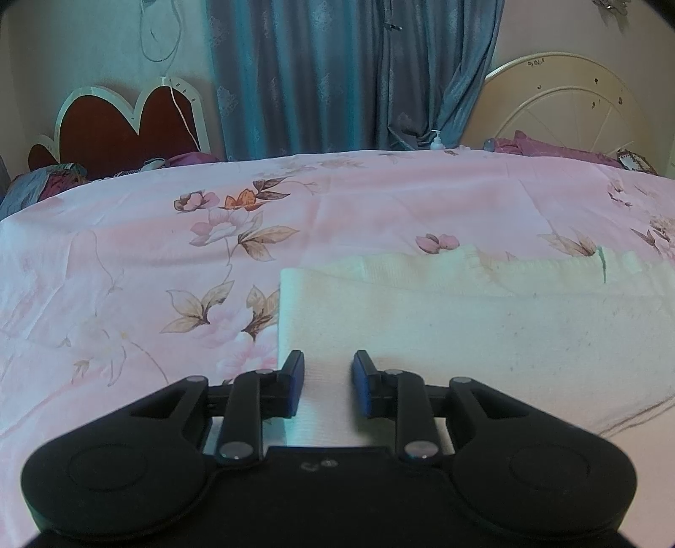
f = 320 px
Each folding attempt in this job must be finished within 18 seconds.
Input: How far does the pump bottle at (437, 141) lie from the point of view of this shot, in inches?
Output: 49.6
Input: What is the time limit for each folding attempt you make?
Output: Each folding attempt must be finished within 18 seconds.
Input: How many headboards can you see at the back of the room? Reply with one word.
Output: Two
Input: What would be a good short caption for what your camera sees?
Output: Cream cloth on a floral bedspread
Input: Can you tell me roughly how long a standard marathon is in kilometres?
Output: A standard marathon is about 42.2 kilometres long.
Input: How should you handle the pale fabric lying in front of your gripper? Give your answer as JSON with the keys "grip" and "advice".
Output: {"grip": "gentle pinch", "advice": "Take hold of an edge and lift slowly so the fabric does not snag or bunch up."}
